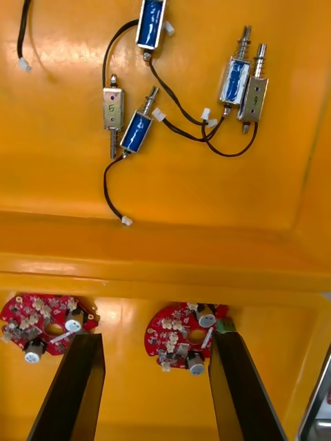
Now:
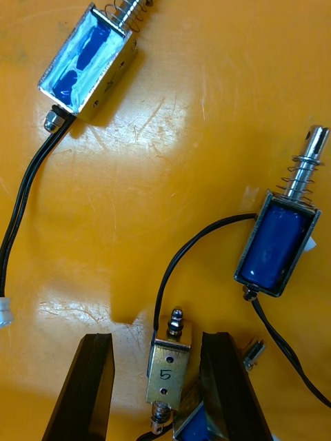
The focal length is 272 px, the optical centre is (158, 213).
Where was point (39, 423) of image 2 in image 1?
[47, 176]
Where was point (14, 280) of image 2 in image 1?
[23, 80]
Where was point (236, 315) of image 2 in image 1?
[145, 82]
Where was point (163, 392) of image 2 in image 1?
[112, 120]
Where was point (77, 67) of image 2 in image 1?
out of view
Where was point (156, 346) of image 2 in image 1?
[105, 92]
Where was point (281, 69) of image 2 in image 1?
out of view
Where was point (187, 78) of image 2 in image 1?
out of view
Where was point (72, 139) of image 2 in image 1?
out of view
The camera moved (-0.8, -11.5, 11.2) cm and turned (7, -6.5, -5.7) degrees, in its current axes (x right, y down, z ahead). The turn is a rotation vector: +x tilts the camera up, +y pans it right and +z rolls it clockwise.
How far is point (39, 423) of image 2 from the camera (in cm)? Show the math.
Same point in image 1: (47, 176)
Lens distortion: small
With the camera's turn undone = (47, 176) rotated by (-7, 6.5, 5.7) degrees = (85, 201)
Disparity in y = 201 − 423 = -222 px
Pixels from centre = 201 − 213 = -12 px
Depth = (focal length × move down − pixels from centre × move ahead) / disparity = (272 × (-11.5) − (-12) × 11.2) / (-222) = (-3128 − (-134.4)) / (-222) = -2993.6 / (-222) = 13.5 cm
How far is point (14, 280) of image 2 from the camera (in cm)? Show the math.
Same point in image 1: (23, 80)
Lens distortion: small
With the camera's turn undone = (23, 80) rotated by (-7, 6.5, 5.7) degrees = (76, 114)
Disparity in y = 114 − 280 = -166 px
Pixels from centre = 114 − 213 = -99 px
Depth = (focal length × move down − pixels from centre × move ahead) / disparity = (272 × (-11.5) − (-99) × 11.2) / (-166) = (-3128 − (-1108.8)) / (-166) = -2019.2 / (-166) = 12.2 cm
